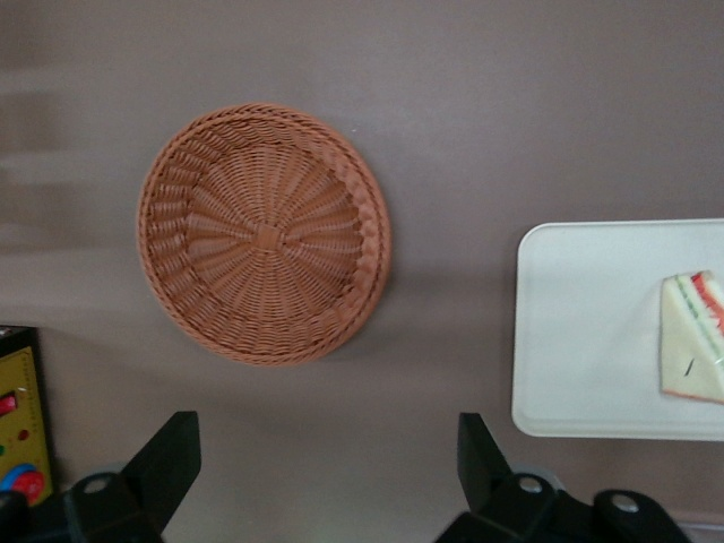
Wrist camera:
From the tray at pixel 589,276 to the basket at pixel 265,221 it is 0.386 meters.
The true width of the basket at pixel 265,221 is 0.290 meters.
